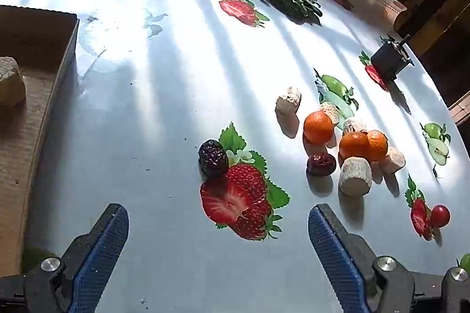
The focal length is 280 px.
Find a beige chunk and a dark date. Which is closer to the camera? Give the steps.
Beige chunk: pixel (6, 87), depth ≈ 14.3 cm
Dark date: pixel (212, 158), depth ≈ 19.1 cm
Compare the depths: 14.3 < 19.1
Answer: beige chunk
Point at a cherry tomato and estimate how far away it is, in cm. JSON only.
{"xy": [439, 215], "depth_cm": 26.9}
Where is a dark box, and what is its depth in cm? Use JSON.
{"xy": [390, 60], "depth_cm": 40.4}
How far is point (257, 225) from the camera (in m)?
0.193
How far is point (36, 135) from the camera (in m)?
0.161
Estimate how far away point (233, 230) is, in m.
0.184
